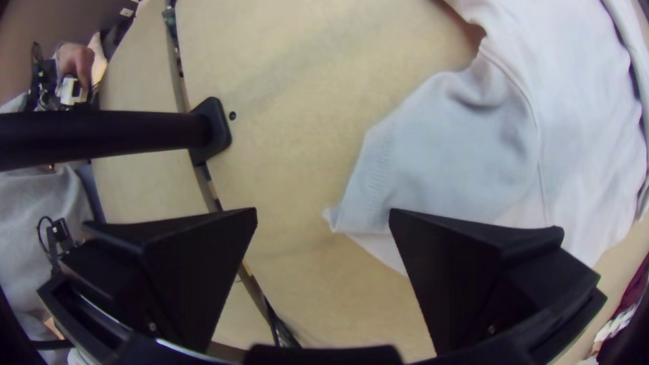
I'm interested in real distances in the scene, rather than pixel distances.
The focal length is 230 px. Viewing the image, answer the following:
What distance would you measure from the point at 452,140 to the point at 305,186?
100mm

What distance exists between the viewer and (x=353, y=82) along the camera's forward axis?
0.144 meters

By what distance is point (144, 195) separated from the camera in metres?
0.227

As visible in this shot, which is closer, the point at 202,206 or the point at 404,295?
the point at 404,295

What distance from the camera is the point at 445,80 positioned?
0.374 ft

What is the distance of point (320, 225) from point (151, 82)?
24.8 cm

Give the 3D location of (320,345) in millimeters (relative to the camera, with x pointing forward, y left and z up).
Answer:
(171, 4, -188)

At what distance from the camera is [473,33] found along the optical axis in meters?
0.117

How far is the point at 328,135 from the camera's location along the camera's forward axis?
15.2 cm

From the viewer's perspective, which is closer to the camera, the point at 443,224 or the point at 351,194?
the point at 443,224

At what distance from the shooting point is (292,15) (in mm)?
152

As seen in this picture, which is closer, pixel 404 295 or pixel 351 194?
pixel 351 194

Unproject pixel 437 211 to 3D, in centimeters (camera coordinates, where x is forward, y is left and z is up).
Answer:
(11.5, -6.2, -3.1)

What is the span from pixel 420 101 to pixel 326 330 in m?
0.202

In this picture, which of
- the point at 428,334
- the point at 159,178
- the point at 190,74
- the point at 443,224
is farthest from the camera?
the point at 159,178

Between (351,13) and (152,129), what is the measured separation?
0.157m

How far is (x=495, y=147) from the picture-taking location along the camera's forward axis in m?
0.110

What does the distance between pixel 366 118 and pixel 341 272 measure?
113 mm

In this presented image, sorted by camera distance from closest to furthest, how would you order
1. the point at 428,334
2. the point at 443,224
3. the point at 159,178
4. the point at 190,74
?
the point at 443,224, the point at 428,334, the point at 190,74, the point at 159,178

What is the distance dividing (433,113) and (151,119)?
0.576 feet

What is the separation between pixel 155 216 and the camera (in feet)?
0.729

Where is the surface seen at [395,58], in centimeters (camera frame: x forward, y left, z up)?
(13.5, -4.5, 6.2)

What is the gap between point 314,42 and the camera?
14.9 centimetres
